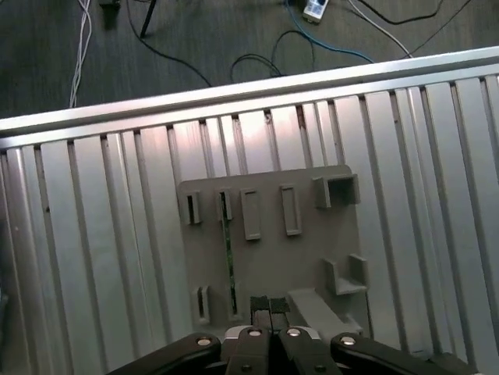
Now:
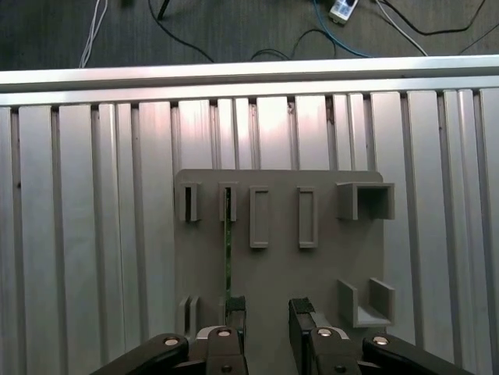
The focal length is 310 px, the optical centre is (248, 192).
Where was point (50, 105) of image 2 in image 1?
[66, 140]
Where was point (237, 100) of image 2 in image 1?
[222, 117]
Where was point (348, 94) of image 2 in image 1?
[314, 102]
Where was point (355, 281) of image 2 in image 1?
[337, 258]
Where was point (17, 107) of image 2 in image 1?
[39, 144]
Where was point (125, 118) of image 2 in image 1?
[129, 143]
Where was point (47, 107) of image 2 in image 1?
[64, 141]
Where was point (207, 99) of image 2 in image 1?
[197, 120]
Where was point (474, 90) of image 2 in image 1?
[420, 87]
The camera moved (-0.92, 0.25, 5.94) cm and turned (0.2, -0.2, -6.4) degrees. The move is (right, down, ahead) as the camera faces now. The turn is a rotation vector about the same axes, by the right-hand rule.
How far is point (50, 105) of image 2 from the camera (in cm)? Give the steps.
Same point in image 1: (66, 140)
Lens distortion: small
Corrected for the turn = (66, 140) rotated by (-0.2, 0.2, 6.4) degrees = (74, 121)
Parallax in x = 74 - 50 = 24 px
Pixels from centre = 74 - 248 = -174 px
Depth = (focal length · move right - pixels from centre · move ahead) / parallax = (310 · (-0.92) - (-174) · 5.94) / 24 = (-285.2 - (-1033.56)) / 24 = 748.36 / 24 = 31.2 cm
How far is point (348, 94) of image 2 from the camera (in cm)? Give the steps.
Same point in image 1: (314, 102)
Lens distortion: small
Corrected for the turn = (314, 102) rotated by (-0.2, 0.2, 6.4) degrees = (325, 111)
Parallax in x = 325 - 348 = -23 px
Pixels from centre = 325 - 248 = 77 px
Depth = (focal length · move right - pixels from centre · move ahead) / parallax = (310 · (-0.92) - 77 · 5.94) / (-23) = (-285.2 - 457.38) / (-23) = -742.58 / (-23) = 32.3 cm
